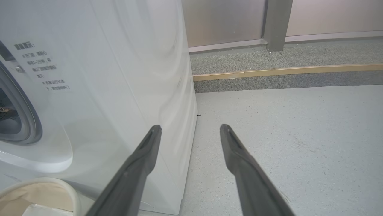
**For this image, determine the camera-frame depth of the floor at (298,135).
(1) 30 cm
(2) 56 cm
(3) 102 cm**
(2) 56 cm

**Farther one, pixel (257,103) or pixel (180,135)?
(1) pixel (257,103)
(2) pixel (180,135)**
(1) pixel (257,103)

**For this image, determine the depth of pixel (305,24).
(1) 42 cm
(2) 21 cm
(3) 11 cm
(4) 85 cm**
(4) 85 cm

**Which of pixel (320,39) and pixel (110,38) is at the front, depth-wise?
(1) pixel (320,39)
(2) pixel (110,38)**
(2) pixel (110,38)

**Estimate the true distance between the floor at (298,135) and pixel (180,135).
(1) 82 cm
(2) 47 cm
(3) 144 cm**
(2) 47 cm

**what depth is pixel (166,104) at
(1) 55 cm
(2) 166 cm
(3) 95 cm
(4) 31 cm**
(4) 31 cm

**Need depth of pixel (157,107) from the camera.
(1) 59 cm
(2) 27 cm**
(2) 27 cm

